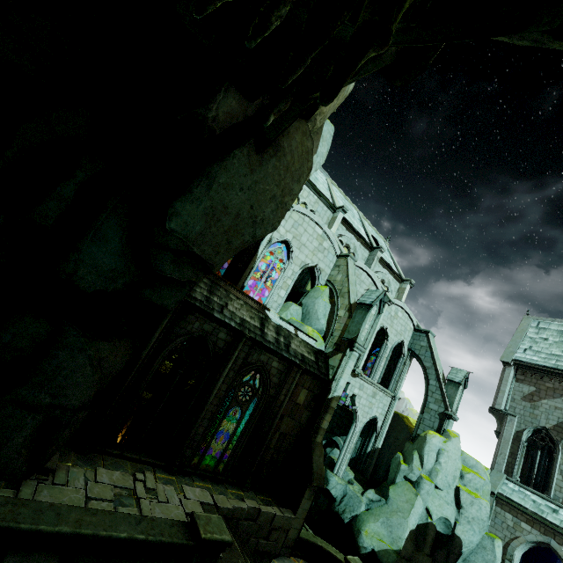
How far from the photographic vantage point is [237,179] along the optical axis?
8.02 meters

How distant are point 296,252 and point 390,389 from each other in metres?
15.4

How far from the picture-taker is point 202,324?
36.8 feet

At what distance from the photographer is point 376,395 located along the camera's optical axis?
2302cm

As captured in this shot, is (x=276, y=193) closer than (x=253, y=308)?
Yes

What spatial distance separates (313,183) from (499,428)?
24308 millimetres

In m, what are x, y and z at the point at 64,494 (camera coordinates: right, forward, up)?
(-5.46, 7.09, -5.37)

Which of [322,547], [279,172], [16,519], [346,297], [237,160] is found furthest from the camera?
[346,297]

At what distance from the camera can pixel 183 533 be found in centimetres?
689

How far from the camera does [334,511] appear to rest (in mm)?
19625

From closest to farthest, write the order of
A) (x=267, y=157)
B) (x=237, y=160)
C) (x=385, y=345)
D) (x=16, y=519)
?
1. (x=16, y=519)
2. (x=237, y=160)
3. (x=267, y=157)
4. (x=385, y=345)

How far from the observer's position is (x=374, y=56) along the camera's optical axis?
467 centimetres

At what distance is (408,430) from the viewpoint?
2273 centimetres

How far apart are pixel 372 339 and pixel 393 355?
584cm

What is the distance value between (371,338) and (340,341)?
7.20 m

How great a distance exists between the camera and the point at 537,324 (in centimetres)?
2536

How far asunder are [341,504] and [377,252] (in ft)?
65.7

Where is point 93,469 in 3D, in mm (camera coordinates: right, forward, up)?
(-5713, 8562, -5713)

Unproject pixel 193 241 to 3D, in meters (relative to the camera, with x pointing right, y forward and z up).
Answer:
(-2.41, 7.74, 1.10)

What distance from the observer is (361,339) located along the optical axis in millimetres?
15156

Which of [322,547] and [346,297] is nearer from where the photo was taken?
[322,547]

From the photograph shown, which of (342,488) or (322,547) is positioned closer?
(322,547)

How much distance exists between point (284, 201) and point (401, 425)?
22451 mm
